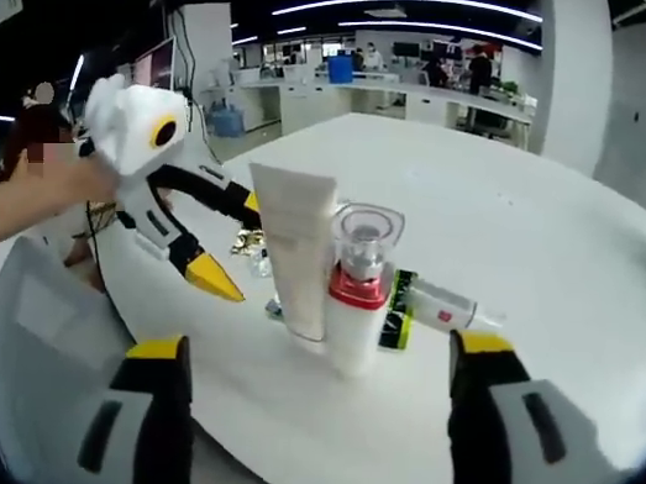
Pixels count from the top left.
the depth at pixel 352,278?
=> It's roughly 14.8 cm from the lens.
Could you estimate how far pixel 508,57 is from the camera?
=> Its depth is about 336.3 cm.
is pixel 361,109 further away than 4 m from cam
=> no
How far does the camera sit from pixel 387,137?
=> Maybe 79.2 cm.
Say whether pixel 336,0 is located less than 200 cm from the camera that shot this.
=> no
